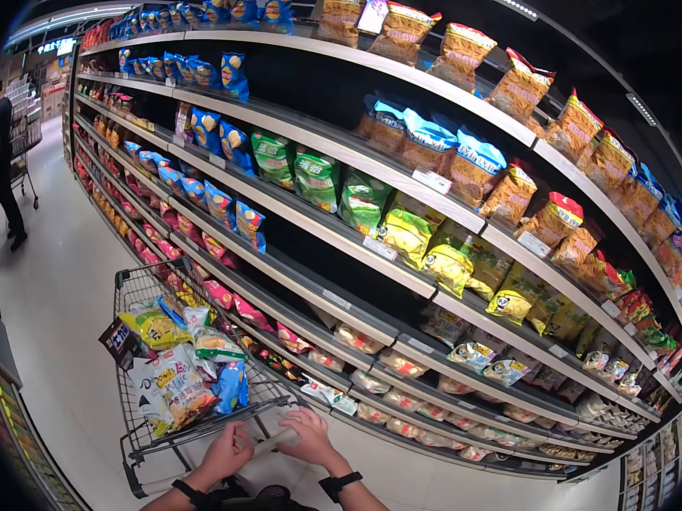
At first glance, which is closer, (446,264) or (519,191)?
(519,191)

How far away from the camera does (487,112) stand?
0.432m

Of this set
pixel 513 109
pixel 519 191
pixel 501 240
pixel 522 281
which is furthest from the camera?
pixel 522 281

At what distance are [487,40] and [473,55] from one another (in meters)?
0.055

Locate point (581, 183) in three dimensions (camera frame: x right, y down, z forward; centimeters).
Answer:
(55.5, -16.2, 39.8)

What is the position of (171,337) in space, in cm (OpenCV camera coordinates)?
(-49.8, 24.1, 62.7)

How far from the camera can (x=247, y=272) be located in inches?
43.85

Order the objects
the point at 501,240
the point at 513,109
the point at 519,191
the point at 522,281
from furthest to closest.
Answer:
the point at 522,281
the point at 501,240
the point at 519,191
the point at 513,109

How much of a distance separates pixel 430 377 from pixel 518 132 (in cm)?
96.7

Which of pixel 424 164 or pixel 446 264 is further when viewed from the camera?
pixel 446 264

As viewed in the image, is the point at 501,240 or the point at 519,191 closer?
the point at 519,191

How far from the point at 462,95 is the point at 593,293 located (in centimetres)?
65.9

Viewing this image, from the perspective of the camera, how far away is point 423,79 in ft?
1.508

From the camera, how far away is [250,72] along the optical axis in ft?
4.297

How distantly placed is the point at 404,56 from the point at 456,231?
0.484m

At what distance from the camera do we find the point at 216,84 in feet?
2.267

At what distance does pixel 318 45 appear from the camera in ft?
1.642

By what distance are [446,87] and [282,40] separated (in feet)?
1.529

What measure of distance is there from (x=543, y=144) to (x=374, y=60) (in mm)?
433

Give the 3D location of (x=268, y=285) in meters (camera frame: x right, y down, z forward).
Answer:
(-0.316, 0.132, 1.116)

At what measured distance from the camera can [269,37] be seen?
0.537 metres

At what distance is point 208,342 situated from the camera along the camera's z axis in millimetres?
675

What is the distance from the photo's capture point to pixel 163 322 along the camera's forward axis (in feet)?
2.090
